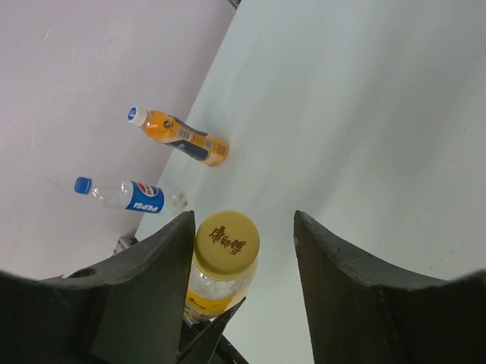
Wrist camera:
Is the yellow cap at (226, 248) or the tall yellow-orange bottle the larger object in real life?
=> The tall yellow-orange bottle
Is the yellow cap at (226, 248) positioned on the right or on the left of the white cap at (137, 115), as seen in the image?
=> Right
Which vertical direction in the frame gets the yellow cap at (226, 248) over to the tall yellow-orange bottle?
=> Up
Up or down in the image: which way must the yellow cap at (226, 248) move to reach the white cap at (137, 115)?
=> Up
Moving the yellow cap at (226, 248) so it sits at the tall yellow-orange bottle: farther from the camera, or closer to the camera?
=> Farther
in terms of distance from the camera, is the white cap at (137, 115) farther or closer than the yellow cap at (226, 248)?
=> Farther
